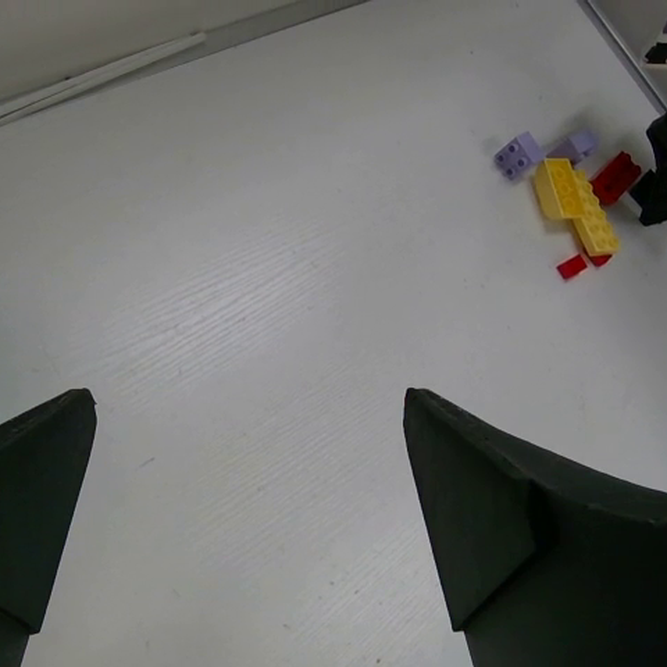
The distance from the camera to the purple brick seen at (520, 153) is 513mm.
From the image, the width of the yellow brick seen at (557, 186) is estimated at 40mm.
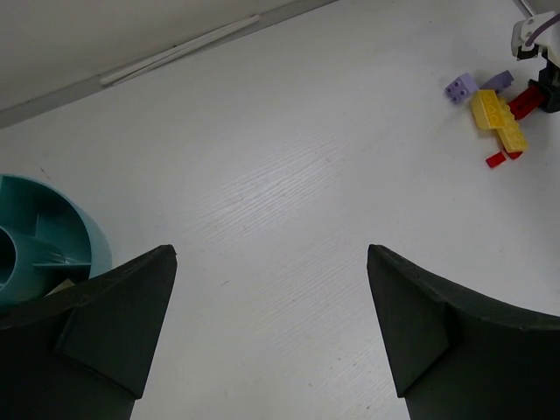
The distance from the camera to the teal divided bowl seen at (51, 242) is 336mm.
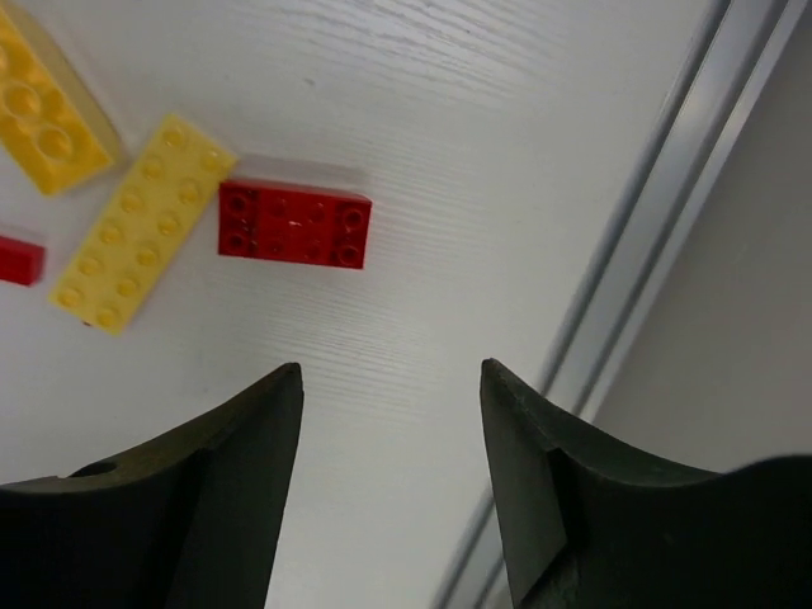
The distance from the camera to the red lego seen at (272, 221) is 211mm.
